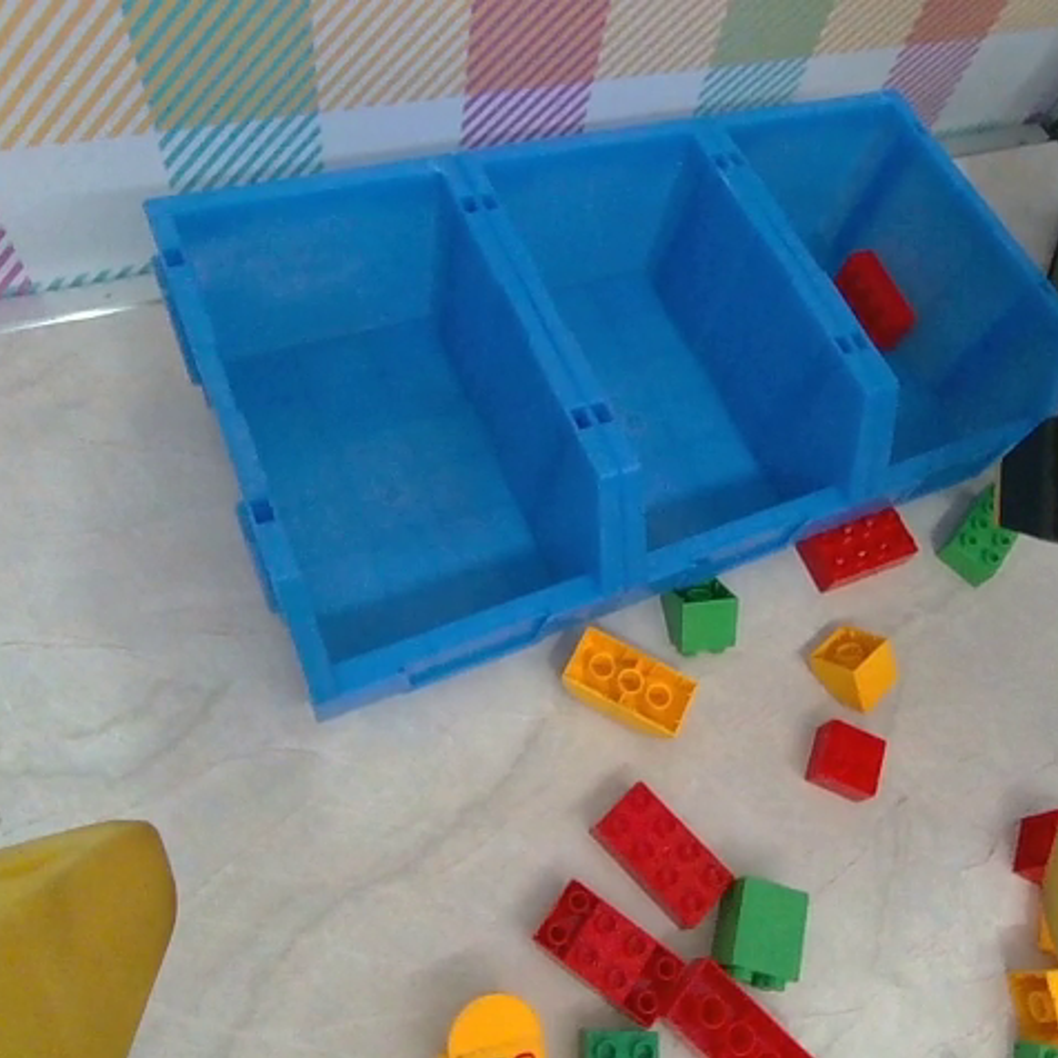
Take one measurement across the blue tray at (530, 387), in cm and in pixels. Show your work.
Real span ≈ 24.5 cm
Endpoints: (564, 141), (708, 574)
Span in pixels = √((708 − 564)² + (574 − 141)²) = 456 px
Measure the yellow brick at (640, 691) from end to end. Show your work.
Real span ≈ 6.4 cm
Endpoints: (571, 656), (684, 714)
Span in pixels = √((684 − 571)² + (714 − 656)²) = 127 px
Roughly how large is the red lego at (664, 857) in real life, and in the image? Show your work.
Real span ≈ 6.5 cm
Endpoints: (614, 804), (712, 907)
Span in pixels = √((712 − 614)² + (907 − 804)²) = 142 px
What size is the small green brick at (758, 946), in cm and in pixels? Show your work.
Real span ≈ 4.5 cm
Endpoints: (750, 984), (772, 884)
Span in pixels = √((772 − 750)² + (984 − 884)²) = 102 px
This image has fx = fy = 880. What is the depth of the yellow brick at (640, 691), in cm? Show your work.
Distance from the camera = focal length × real span ÷ span in pixels = 880 × 6.4 ÷ 127 = 44.3 cm
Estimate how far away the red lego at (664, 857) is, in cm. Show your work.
Distance from the camera = focal length × real span ÷ span in pixels = 880 × 6.5 ÷ 142 = 40.3 cm
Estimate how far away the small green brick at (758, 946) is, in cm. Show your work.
Distance from the camera = focal length × real span ÷ span in pixels = 880 × 4.5 ÷ 102 = 38.8 cm
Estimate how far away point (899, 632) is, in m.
0.512
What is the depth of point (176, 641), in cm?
42.1
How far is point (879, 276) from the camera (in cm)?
59.0
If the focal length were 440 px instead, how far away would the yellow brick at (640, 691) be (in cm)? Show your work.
Distance from the camera = focal length × real span ÷ span in pixels = 440 × 6.4 ÷ 127 = 22.2 cm
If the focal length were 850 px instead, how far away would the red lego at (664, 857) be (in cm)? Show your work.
Distance from the camera = focal length × real span ÷ span in pixels = 850 × 6.5 ÷ 142 = 38.9 cm
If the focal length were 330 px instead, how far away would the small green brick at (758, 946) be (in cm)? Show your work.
Distance from the camera = focal length × real span ÷ span in pixels = 330 × 4.5 ÷ 102 = 14.6 cm
